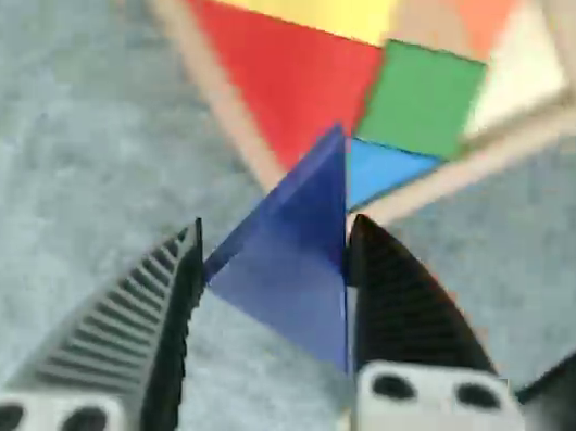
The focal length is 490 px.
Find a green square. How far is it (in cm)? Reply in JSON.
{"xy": [424, 89], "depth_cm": 17.1}
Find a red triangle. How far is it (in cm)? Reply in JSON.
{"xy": [303, 78], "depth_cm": 17.1}
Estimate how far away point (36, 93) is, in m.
0.183
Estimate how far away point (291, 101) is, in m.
0.173
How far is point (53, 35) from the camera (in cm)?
17.7
